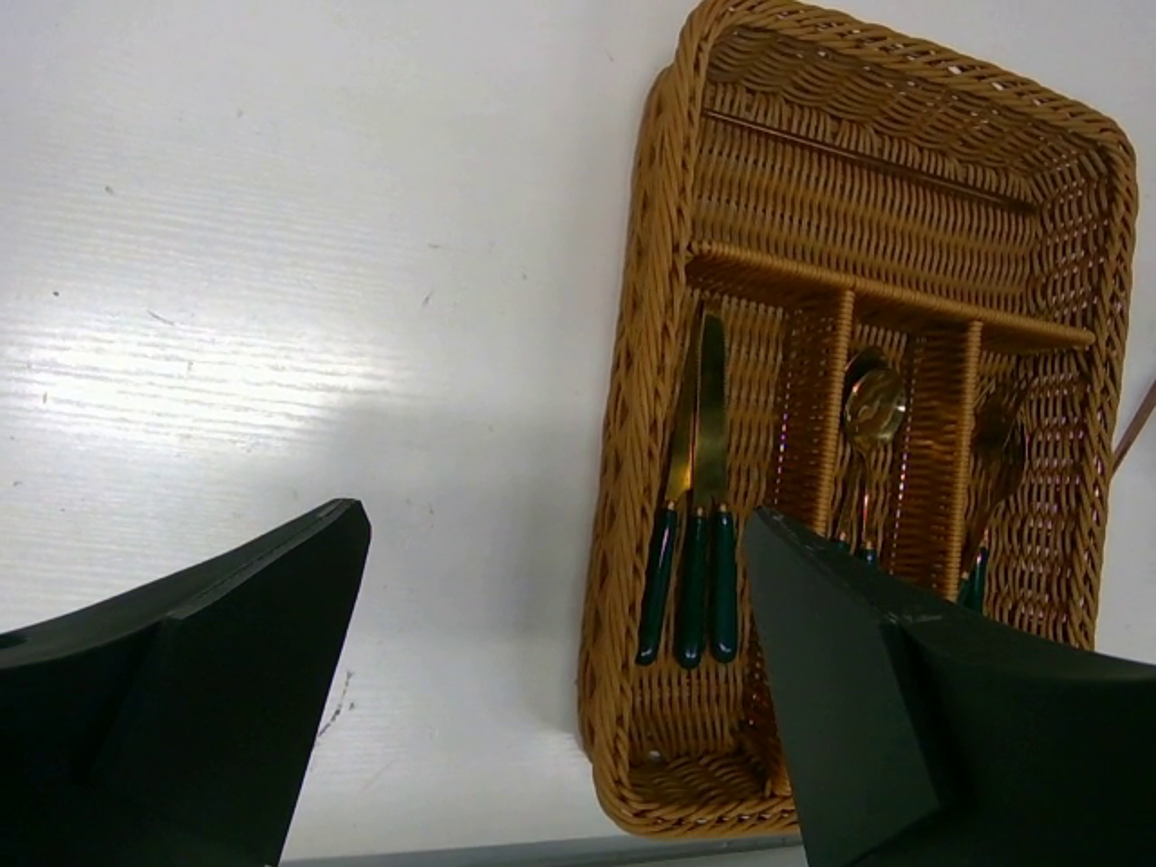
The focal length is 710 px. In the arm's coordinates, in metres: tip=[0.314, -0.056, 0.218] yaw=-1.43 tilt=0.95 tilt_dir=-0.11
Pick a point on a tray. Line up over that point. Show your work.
Tray: at (853, 181)
Going straight down, the gripper lands at: (429, 484)
Error right in the picture ≈ 0.238 m
Error up in the picture ≈ 0.173 m
Picture right, in the arm's axes = (cos(yaw), sin(yaw)) = (cos(-1.43), sin(-1.43)) = (0.140, -0.990)
Picture up, in the arm's axes = (-sin(yaw), cos(yaw)) = (0.990, 0.140)
Move = error right · picture right + error up · picture up = 0.238 · (0.140, -0.990) + 0.173 · (0.990, 0.140) = (0.205, -0.211) m
New position = tip + move = (0.314, -0.056) + (0.205, -0.211) = (0.519, -0.267) m
Distance to move = √(0.205² + (-0.211)²) = 0.294 m
Lined up to begin with (within 0.02 m)? 0.294 ≥ 0.02, so no
